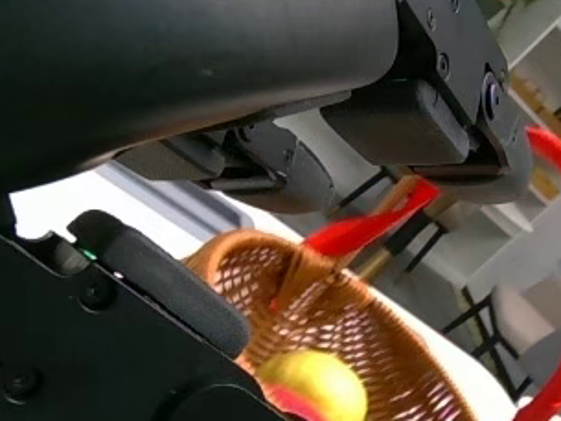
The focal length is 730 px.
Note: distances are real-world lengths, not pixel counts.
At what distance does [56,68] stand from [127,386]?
0.042 m

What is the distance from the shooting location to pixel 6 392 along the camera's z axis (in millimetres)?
83

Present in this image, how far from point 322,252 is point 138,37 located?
1.011ft

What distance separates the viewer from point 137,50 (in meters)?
0.067

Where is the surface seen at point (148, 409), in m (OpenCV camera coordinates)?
(-0.016, 0.025, 0.091)

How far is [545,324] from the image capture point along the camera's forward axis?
3.011m

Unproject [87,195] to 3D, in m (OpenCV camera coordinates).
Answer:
(-0.119, -0.008, 0.483)

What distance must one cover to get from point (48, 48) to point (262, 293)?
1.015 ft

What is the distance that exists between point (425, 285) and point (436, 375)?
3563 millimetres

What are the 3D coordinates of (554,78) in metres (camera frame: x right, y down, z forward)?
(1.522, -0.740, 3.938)

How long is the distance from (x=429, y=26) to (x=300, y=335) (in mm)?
280

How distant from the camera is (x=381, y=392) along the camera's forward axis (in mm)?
395

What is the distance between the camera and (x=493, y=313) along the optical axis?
2.944 meters

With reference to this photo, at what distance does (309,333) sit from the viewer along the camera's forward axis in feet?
1.269

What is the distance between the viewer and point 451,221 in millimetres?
3600

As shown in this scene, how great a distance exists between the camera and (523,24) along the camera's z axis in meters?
3.782

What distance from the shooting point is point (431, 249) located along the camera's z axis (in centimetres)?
399.5
